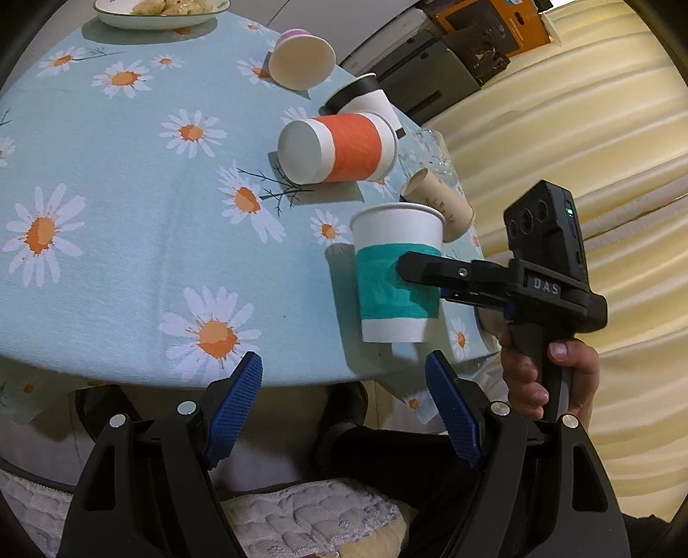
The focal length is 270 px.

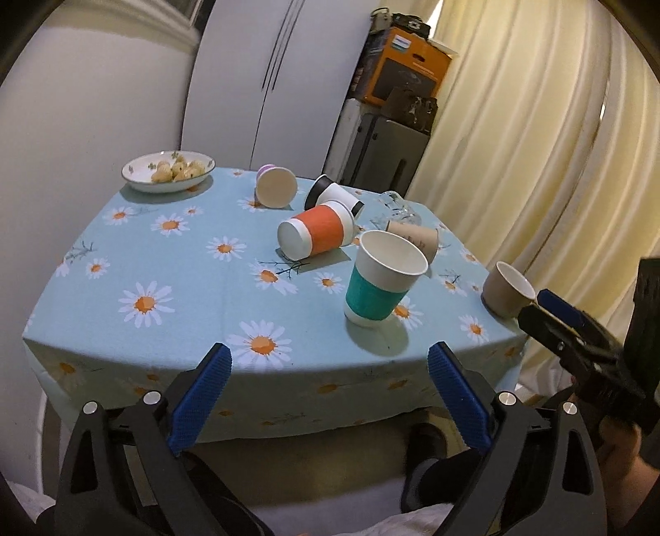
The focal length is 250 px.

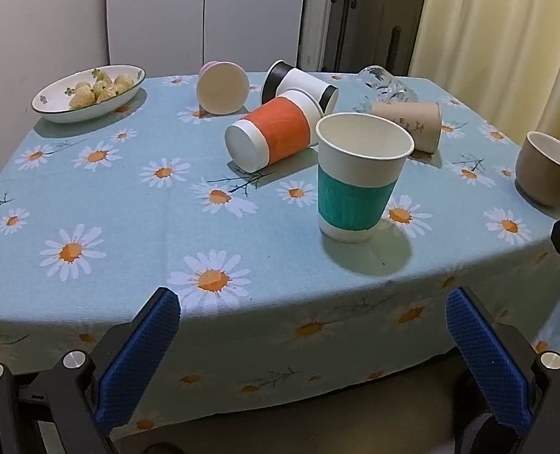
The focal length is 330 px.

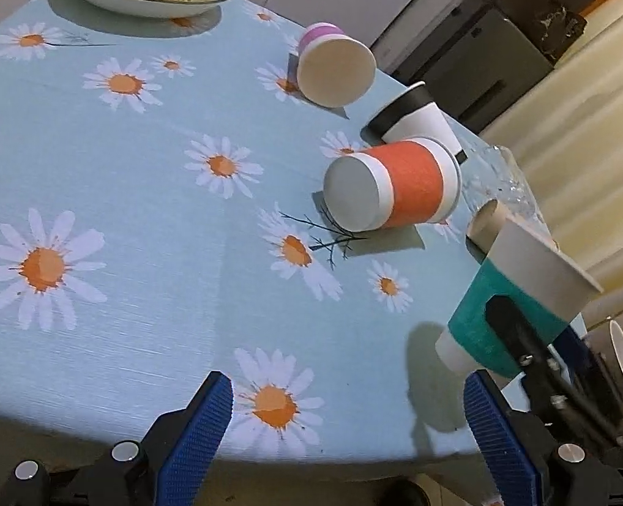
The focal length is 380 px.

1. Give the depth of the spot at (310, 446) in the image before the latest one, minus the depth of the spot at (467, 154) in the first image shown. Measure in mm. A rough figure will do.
-531 mm.
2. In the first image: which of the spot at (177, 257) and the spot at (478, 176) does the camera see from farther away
The spot at (478, 176).
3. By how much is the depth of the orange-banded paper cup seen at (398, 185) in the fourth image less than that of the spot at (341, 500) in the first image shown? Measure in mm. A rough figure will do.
86 mm.
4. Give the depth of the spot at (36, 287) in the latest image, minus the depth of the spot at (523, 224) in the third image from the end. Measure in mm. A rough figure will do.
-635 mm.
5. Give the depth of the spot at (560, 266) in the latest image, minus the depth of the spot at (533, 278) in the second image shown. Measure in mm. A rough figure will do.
-613 mm.
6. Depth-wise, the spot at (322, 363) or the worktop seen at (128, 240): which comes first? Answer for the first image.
The worktop seen at (128, 240).
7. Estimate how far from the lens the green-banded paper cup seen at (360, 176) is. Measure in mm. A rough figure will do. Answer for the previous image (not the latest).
226 mm.
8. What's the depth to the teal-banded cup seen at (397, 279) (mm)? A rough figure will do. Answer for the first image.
163 mm.
